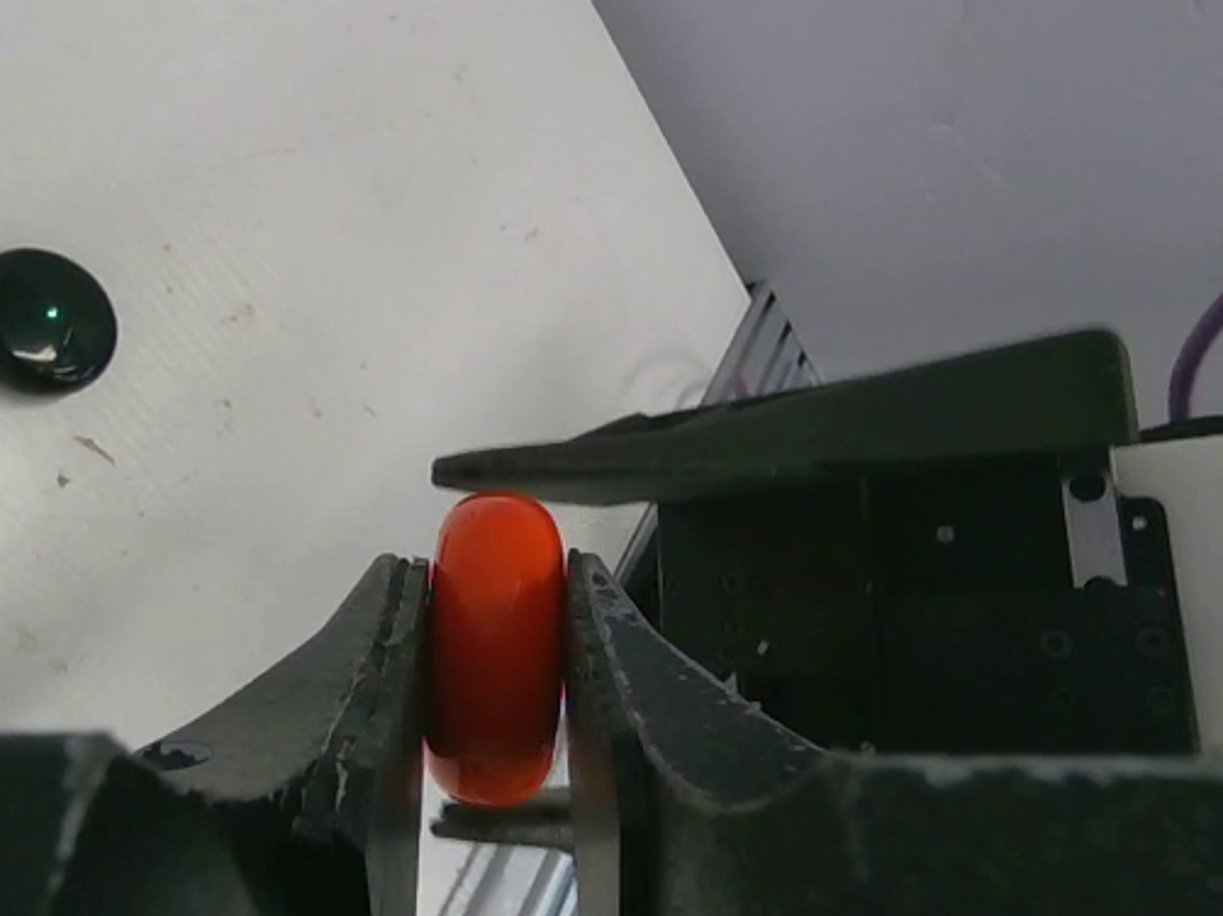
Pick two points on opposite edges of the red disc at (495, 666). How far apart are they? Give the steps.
Actual size ≈ 4.2 cm
Endpoints: (490, 805), (502, 496)
Size in pixels = √((502 − 490)² + (805 − 496)²) = 309 px
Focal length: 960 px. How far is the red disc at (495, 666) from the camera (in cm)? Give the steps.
Depth = focal length × actual size ÷ size in pixels = 960 × 4.2 ÷ 309 = 13.0 cm
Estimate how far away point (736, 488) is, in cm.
18.3
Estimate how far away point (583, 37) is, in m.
0.622
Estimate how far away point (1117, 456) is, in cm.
18.0
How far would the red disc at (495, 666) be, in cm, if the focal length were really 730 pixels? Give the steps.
Depth = focal length × actual size ÷ size in pixels = 730 × 4.2 ÷ 309 = 9.9 cm
